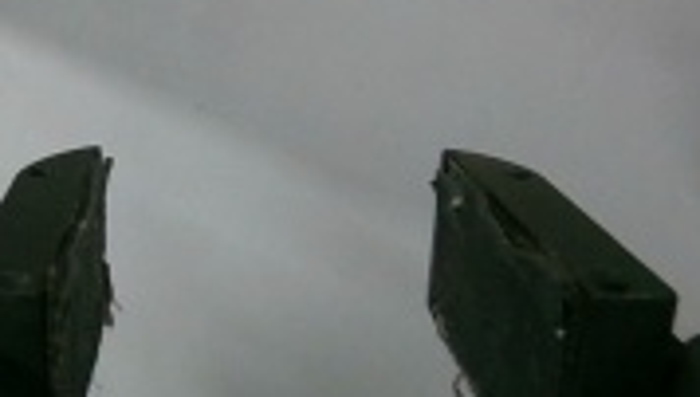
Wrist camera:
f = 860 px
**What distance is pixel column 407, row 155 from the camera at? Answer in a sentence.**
The picture puts pixel column 407, row 155 at a depth of 16.4 centimeters.

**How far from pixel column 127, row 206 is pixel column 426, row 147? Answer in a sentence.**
Taking depth into account, pixel column 426, row 147 and pixel column 127, row 206 are 5.7 centimeters apart.

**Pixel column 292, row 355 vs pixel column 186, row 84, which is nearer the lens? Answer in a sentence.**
Comparing pixel column 292, row 355 with pixel column 186, row 84, the nearer to the camera is pixel column 292, row 355.

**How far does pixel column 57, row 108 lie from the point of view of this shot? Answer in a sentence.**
Measured from the camera, pixel column 57, row 108 is 16.3 centimeters away.

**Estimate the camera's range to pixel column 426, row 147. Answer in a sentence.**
The range from the camera to pixel column 426, row 147 is 16.5 centimeters.

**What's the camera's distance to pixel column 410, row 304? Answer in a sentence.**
The picture puts pixel column 410, row 304 at a depth of 15.0 centimeters.

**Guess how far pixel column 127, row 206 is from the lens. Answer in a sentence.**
Relative to the camera, pixel column 127, row 206 sits at a depth of 15.4 centimeters.

